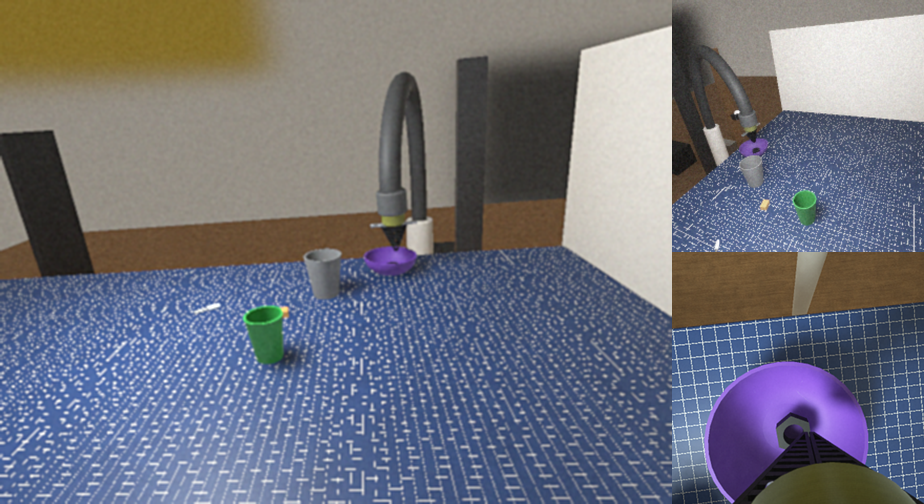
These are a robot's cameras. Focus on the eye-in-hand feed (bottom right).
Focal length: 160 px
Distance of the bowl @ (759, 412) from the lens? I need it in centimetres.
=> The bowl @ (759, 412) sits 17.0cm from the camera.
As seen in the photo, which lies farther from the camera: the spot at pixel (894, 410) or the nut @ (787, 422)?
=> Of the two, the spot at pixel (894, 410) and the nut @ (787, 422), the farther is the spot at pixel (894, 410).
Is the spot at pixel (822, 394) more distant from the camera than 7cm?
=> Yep
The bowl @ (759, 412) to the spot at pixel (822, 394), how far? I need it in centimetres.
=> The 3D distance between the bowl @ (759, 412) and the spot at pixel (822, 394) comes to 6.7cm.
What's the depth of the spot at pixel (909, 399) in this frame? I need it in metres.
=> The spot at pixel (909, 399) lies at roughly 0.186m from the camera.
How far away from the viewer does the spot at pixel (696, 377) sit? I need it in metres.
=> Seen from the camera, the spot at pixel (696, 377) lies at a depth of 0.169m.
